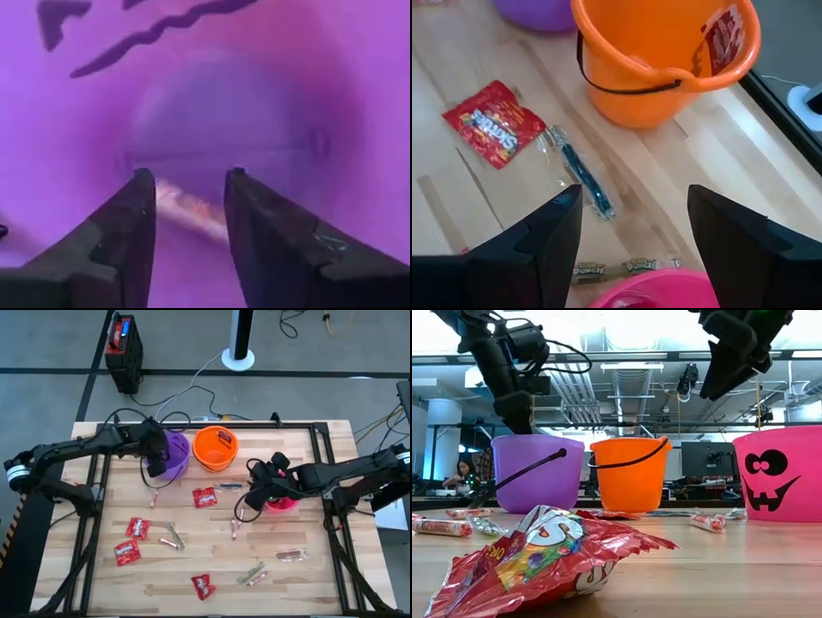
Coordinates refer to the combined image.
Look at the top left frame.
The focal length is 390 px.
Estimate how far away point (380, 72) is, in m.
0.147
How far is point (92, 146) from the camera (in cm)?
20.9
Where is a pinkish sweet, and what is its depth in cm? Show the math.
Position in the image: (188, 214)
Edges: (185, 228), (197, 198)
Apparent size = sqrt((197 - 185)**2 + (228 - 198)**2) = 32 px
Physical size ~ 1.8 cm
Depth = focal length * physical size / apparent size = 390 * 1.8 / 32 = 21.9 cm
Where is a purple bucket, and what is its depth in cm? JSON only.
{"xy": [248, 55], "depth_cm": 21.8}
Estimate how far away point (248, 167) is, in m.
0.218
